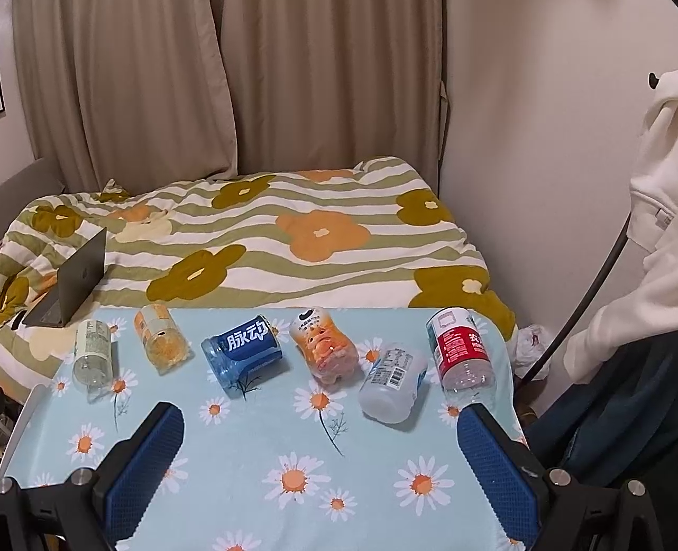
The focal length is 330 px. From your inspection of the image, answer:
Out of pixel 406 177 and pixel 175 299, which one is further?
pixel 406 177

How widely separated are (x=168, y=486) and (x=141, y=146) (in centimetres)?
167.5

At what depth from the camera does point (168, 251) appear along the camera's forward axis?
3.236ft

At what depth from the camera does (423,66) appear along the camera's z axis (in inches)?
49.90

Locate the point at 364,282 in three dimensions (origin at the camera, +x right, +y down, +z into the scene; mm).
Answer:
(55, 14, 697)

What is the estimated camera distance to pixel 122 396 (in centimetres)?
35.2

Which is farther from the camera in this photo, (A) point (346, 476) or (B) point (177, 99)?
(B) point (177, 99)

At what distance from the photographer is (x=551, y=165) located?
0.704m

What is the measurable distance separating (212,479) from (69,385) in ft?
0.979

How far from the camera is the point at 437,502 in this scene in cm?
26.2

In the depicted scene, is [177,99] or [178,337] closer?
[178,337]

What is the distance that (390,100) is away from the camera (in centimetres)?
145.2

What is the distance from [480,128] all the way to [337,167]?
0.770 m

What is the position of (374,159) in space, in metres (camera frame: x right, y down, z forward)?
(0.171, -0.554, 1.476)

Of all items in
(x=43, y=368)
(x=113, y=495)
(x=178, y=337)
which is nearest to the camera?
(x=113, y=495)

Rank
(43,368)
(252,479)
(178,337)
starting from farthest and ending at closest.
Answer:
(43,368) → (178,337) → (252,479)

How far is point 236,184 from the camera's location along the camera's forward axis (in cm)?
136.3

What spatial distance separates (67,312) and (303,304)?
72.6 cm

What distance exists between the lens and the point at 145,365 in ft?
1.308

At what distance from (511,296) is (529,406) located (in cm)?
35.6

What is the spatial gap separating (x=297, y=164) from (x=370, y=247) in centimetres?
83.7

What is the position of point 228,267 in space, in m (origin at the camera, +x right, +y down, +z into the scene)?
(-0.298, -0.026, 0.846)

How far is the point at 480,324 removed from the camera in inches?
17.71
